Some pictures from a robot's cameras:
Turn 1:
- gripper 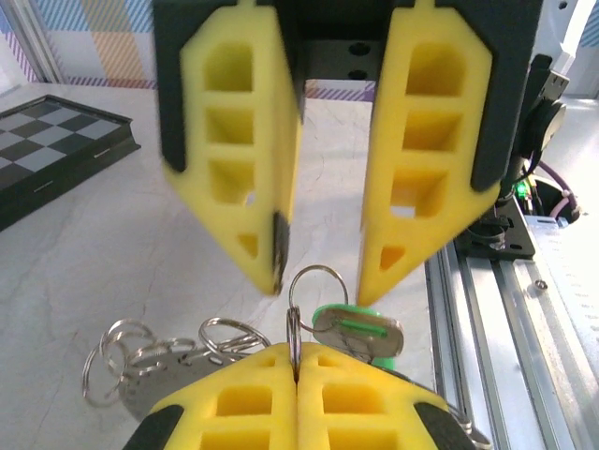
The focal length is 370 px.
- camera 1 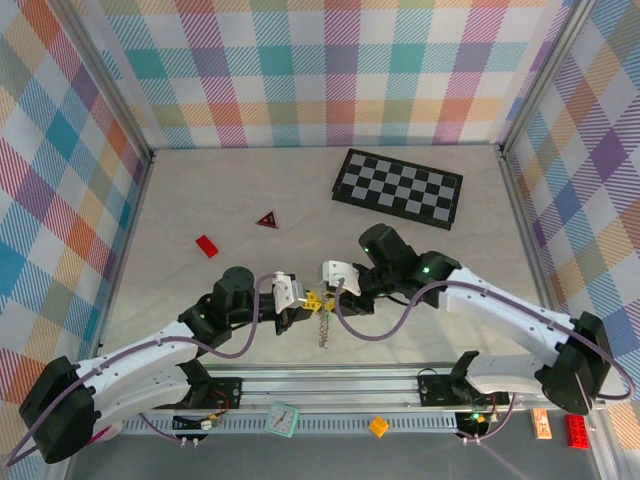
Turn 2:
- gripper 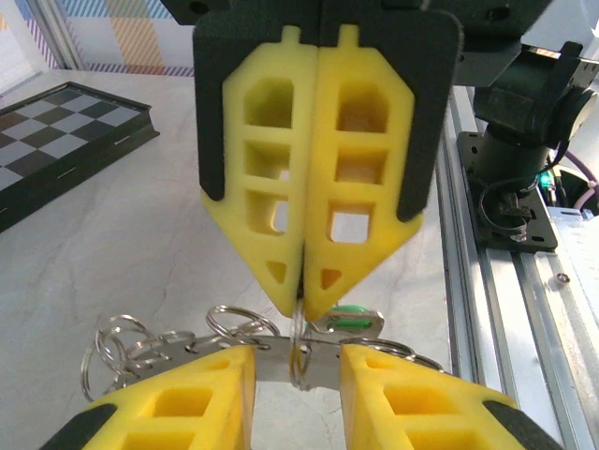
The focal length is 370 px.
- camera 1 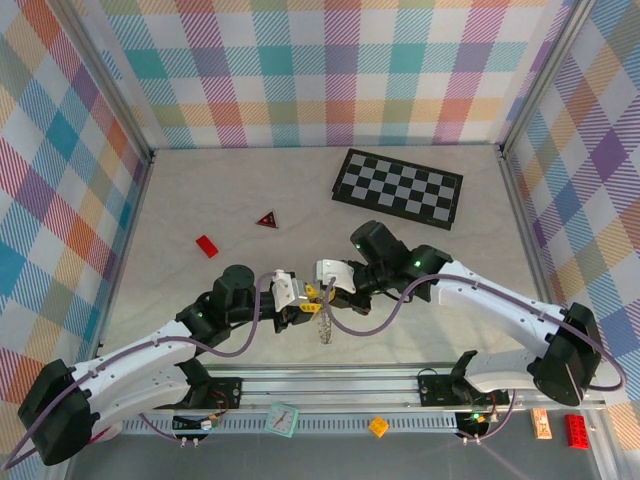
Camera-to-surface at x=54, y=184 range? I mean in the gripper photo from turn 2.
0.408 m
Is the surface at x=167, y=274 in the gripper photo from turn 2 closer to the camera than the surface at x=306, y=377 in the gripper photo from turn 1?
No
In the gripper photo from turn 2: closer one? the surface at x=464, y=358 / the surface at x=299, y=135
The surface at x=299, y=135
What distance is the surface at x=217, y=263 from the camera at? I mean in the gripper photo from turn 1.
0.346 m
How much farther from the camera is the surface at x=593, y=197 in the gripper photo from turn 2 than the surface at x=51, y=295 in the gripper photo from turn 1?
0.063 m
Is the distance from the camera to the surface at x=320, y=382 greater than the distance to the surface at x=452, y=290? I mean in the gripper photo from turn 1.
No
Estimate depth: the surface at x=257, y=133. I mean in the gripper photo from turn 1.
0.076 m
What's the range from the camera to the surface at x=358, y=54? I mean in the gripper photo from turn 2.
0.069 m
